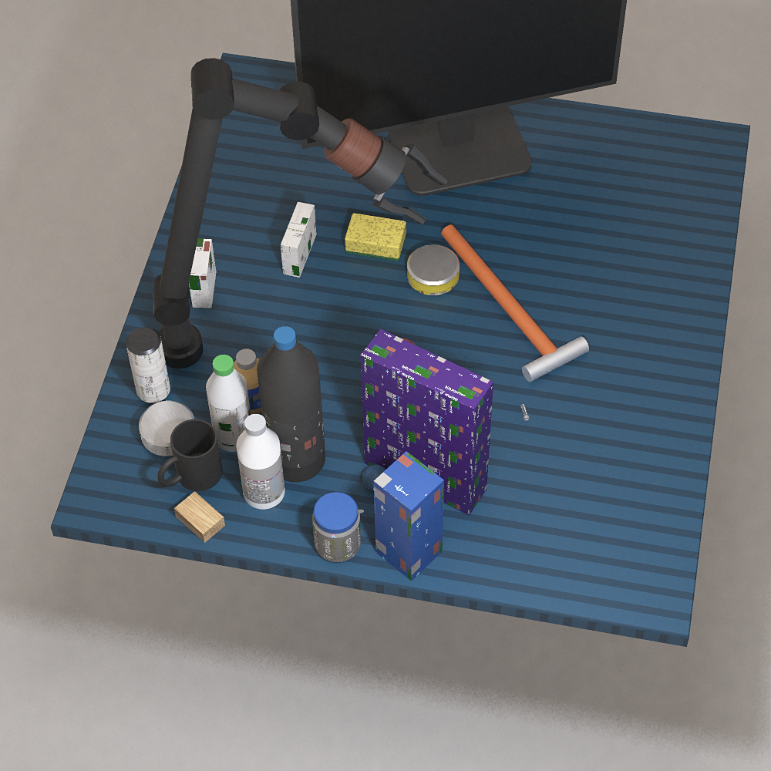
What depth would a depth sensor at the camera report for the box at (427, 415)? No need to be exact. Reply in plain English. 8 ft, roughly.
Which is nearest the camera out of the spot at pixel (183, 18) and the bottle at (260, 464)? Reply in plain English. the bottle at (260, 464)
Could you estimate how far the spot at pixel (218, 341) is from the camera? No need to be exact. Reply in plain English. Its depth is about 9 ft.
